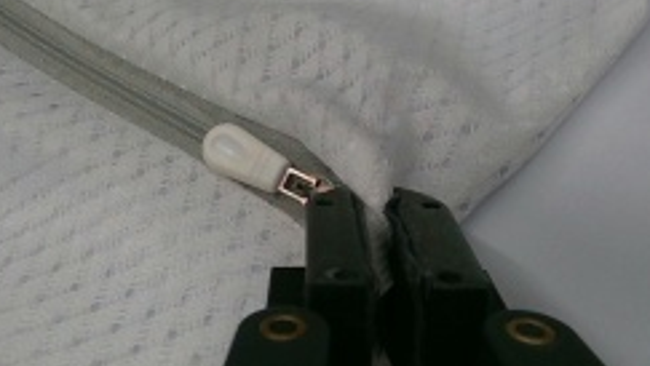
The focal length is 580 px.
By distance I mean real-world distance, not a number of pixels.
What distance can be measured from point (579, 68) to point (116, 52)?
0.111m

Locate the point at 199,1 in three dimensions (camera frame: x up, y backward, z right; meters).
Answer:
(0.047, -0.151, -0.033)

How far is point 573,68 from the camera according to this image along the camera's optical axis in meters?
0.121

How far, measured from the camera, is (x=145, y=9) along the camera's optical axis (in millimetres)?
151

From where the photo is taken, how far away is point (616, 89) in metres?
0.127

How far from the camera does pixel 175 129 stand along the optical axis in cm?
13.3

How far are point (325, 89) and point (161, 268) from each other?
50 millimetres

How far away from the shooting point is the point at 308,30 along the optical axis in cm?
13.4

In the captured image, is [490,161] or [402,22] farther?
[402,22]

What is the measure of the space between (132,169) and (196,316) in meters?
0.041

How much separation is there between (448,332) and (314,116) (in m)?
0.060

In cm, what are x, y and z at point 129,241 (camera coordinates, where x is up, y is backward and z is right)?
(-1.2, -11.3, -3.8)

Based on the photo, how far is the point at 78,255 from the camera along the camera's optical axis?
0.366 ft

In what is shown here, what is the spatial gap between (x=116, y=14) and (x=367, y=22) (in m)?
0.066

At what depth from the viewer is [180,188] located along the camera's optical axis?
122 millimetres

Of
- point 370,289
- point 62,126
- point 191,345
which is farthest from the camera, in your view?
point 62,126

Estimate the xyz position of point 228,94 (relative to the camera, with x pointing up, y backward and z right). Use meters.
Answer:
(0.020, -0.134, -0.022)

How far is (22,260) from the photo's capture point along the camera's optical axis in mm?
113

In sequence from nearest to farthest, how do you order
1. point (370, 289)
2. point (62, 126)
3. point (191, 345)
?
point (370, 289) < point (191, 345) < point (62, 126)

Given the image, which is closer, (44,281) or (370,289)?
(370,289)

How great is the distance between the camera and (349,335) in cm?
7.3

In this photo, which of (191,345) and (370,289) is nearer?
(370,289)

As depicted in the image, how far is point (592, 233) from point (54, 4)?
0.489 ft
